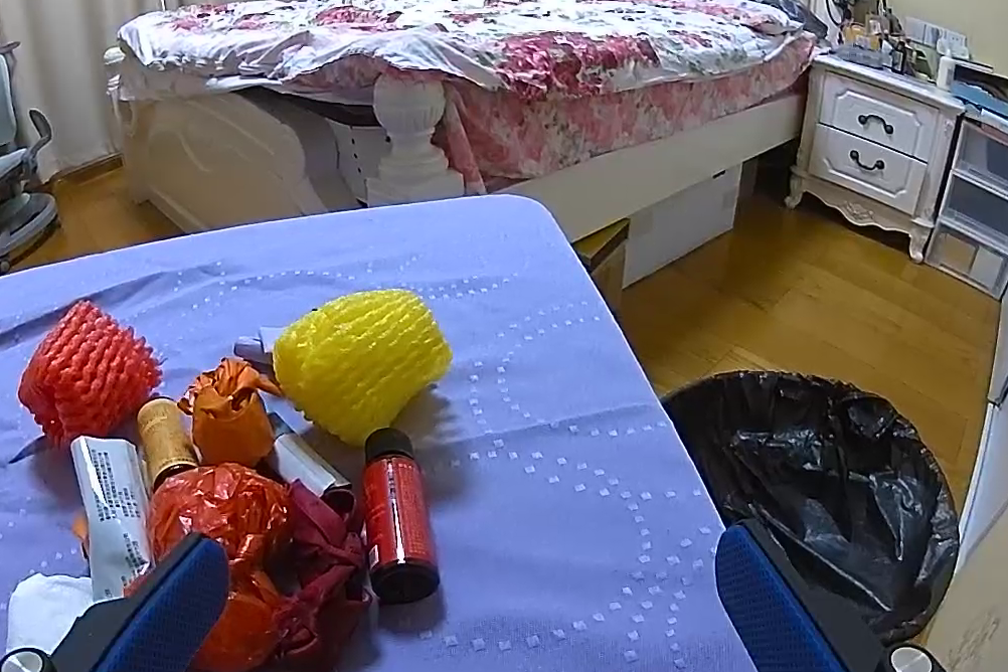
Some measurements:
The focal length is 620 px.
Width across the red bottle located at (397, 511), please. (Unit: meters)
Around 0.022 metres
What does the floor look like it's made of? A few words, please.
Wood, or wood-look boards
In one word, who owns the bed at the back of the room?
Unknown
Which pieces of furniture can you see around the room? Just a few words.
Bed, nightstand, drawers, table, part of a chair
